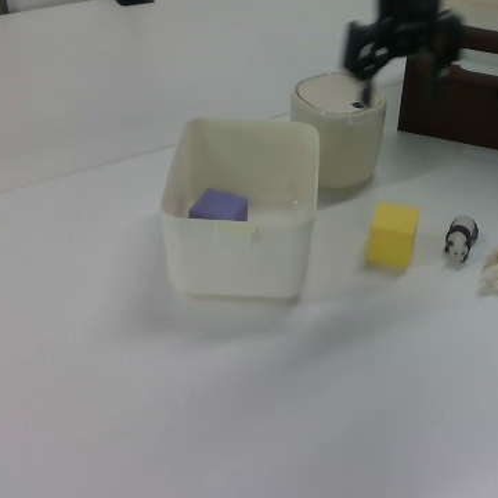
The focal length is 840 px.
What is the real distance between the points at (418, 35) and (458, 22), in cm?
5.4
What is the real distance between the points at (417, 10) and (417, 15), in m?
0.007
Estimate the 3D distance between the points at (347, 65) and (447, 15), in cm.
13.2
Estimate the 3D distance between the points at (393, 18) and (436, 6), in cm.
4.9
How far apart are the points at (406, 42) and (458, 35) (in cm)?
7.6
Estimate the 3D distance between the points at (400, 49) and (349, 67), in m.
0.062
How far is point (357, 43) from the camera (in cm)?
93.4
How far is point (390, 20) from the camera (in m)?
0.942
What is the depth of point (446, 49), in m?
1.020
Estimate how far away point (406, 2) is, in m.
0.913
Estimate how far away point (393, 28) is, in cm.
94.6
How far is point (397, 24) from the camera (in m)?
0.946
